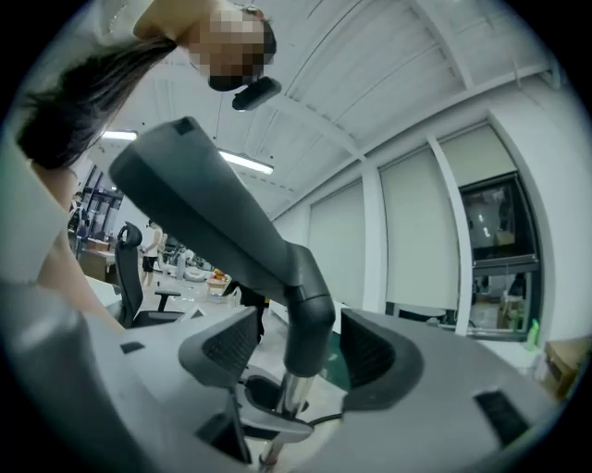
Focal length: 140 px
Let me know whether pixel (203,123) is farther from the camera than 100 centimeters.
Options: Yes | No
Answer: Yes
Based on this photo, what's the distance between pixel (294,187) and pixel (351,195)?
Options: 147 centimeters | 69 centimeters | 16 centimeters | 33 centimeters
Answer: 147 centimeters
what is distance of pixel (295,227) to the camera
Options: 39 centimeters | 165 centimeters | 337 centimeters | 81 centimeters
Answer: 337 centimeters
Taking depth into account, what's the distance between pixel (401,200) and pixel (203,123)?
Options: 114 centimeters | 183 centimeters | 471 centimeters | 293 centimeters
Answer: 293 centimeters
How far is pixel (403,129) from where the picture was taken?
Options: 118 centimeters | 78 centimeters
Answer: 118 centimeters
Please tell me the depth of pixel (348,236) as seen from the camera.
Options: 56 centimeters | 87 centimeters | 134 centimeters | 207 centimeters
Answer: 207 centimeters
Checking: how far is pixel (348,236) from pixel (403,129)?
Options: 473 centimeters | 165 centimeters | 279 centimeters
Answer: 165 centimeters
